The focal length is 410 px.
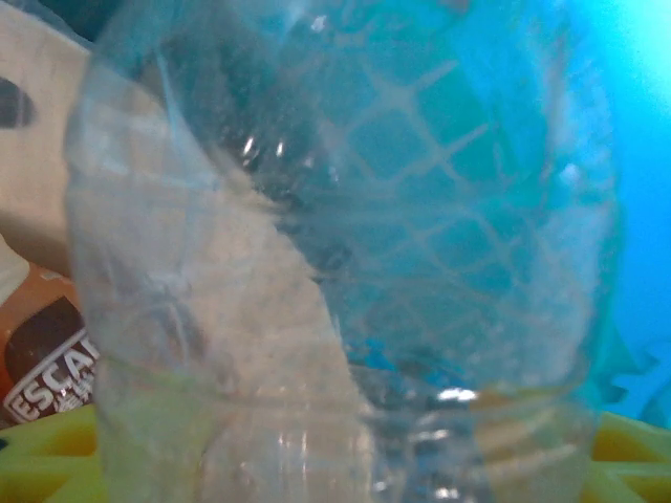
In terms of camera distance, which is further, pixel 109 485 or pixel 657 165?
pixel 657 165

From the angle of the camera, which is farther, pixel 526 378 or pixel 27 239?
pixel 526 378

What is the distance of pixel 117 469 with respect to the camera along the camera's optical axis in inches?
2.36

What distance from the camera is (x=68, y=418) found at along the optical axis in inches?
2.78

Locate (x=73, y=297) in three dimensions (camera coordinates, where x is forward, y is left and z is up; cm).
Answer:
(16.9, 10.9, -1.9)

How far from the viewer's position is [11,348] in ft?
0.484

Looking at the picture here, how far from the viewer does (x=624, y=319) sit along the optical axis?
252 millimetres

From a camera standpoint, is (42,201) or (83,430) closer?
(83,430)

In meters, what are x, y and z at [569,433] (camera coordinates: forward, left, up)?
(0.068, -0.040, -0.031)

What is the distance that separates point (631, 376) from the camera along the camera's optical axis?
0.282 metres

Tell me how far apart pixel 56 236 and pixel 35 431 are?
0.153 meters

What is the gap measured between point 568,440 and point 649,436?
1.2 cm

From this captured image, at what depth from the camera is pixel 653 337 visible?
258 mm

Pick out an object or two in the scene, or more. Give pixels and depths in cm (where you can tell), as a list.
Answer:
- clear bottle [346,241]
- amber bottle [42,356]: 15.0 cm

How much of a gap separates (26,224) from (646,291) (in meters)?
0.332

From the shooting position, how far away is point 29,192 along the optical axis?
177 mm

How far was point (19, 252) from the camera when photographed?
18.9cm
